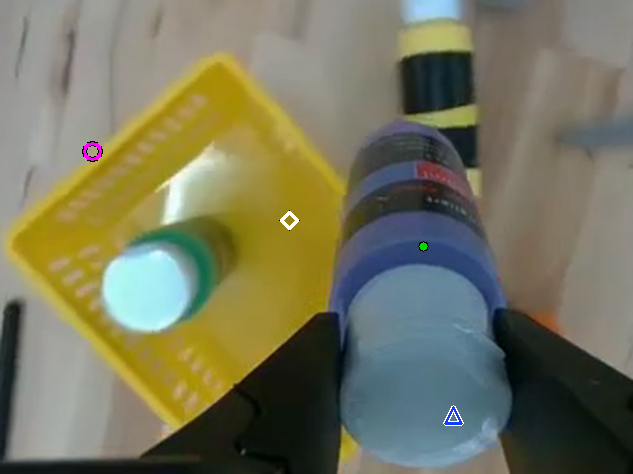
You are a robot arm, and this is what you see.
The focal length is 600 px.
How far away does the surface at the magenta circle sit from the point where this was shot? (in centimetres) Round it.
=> 29cm.
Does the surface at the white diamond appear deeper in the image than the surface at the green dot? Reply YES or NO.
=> YES.
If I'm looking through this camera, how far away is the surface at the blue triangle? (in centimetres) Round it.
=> 9cm.
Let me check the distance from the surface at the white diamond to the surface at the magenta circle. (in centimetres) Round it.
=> 10cm.
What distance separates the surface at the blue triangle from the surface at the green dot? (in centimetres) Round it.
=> 3cm.
